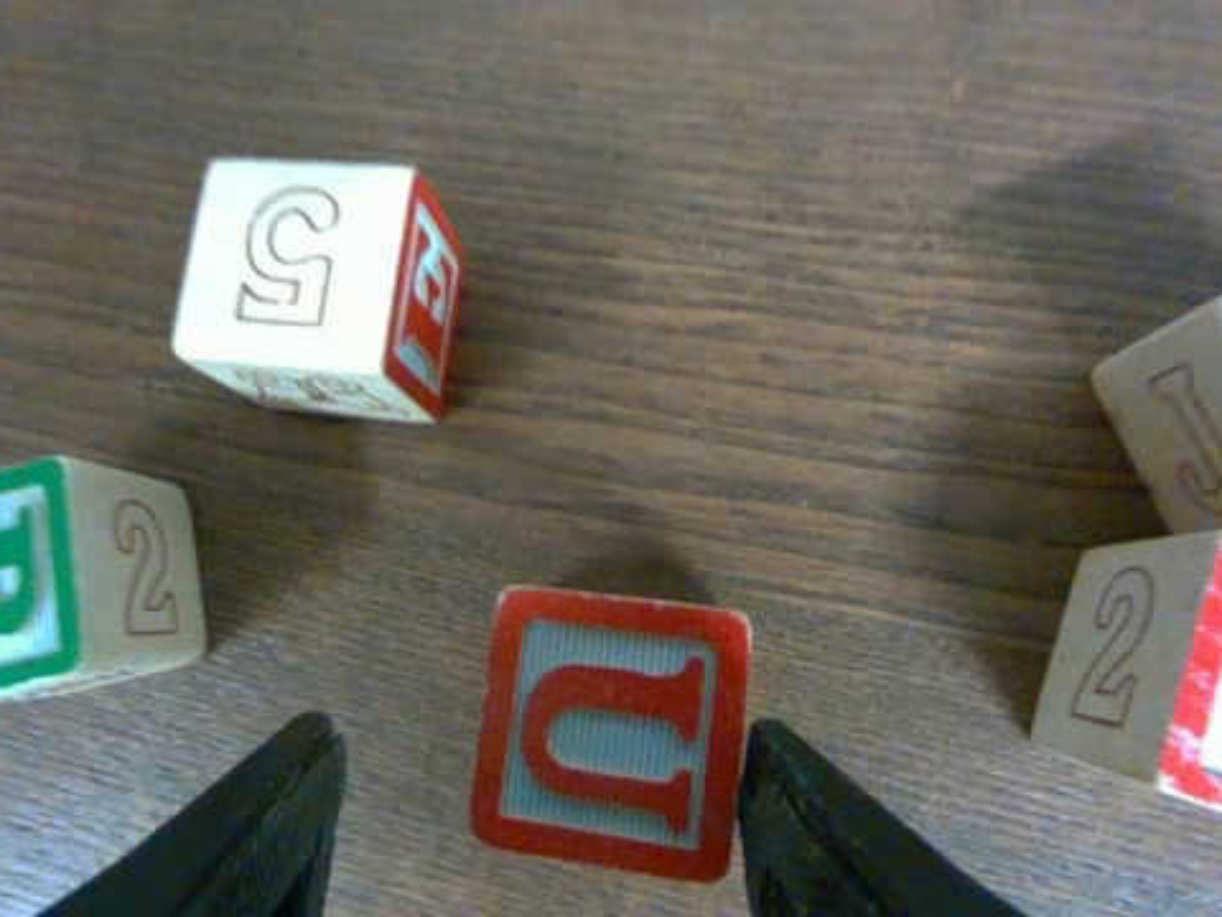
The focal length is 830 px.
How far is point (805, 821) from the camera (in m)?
0.072
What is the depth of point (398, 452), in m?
0.139
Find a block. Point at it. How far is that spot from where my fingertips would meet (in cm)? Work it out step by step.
Where the fingertips would meet: pixel (533, 759), depth ≈ 9.5 cm
Block: pixel (36, 556), depth ≈ 11.0 cm
Forward = object depth - fingertip depth = 11.0 - 9.5 = 1.5 cm
Right of the fingertips ≈ -6.7 cm
Down from the fingertips ≈ -2.1 cm
Distance = √(forward² + right² + down²) = √(1.5² + (-6.7)² + (-2.1)²) = 7.2 cm
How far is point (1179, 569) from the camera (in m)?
0.095
